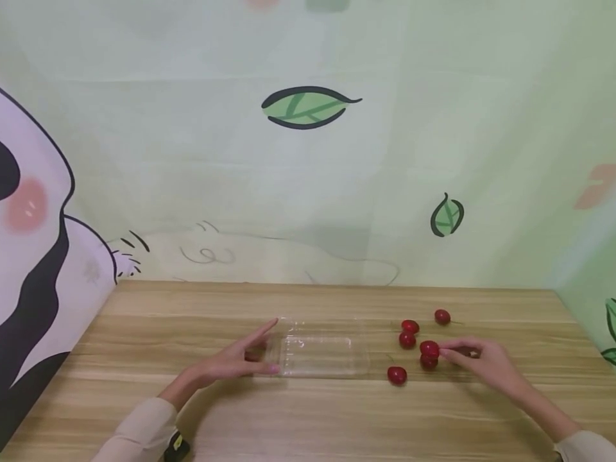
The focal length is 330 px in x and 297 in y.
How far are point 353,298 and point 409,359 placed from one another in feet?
0.607

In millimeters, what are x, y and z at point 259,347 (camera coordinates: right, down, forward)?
(-89, 240, 615)

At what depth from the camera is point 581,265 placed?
65.2 centimetres

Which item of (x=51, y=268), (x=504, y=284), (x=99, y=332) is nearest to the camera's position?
(x=51, y=268)

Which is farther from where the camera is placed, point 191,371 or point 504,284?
point 504,284

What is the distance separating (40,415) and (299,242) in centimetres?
53.6

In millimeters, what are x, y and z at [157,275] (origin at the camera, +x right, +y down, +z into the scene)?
(-349, 115, 775)

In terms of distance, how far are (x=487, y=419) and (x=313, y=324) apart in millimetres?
323

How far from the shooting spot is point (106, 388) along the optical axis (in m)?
0.576

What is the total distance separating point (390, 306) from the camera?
728 millimetres

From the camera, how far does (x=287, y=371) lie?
1.987ft

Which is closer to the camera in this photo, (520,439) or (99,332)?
(520,439)

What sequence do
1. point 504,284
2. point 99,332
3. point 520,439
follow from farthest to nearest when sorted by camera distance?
point 504,284
point 99,332
point 520,439

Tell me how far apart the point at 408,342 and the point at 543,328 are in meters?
0.283

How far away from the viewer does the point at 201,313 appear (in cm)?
71.1

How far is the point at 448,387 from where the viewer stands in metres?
0.570

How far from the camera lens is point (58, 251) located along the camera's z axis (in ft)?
1.912

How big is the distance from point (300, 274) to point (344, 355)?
0.215 m

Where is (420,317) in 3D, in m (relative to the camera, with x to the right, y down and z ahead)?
(0.239, 0.205, 0.705)

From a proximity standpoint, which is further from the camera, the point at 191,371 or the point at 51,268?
the point at 51,268

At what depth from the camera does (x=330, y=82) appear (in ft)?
1.477

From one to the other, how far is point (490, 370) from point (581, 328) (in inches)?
13.46

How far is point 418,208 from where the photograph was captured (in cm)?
60.6
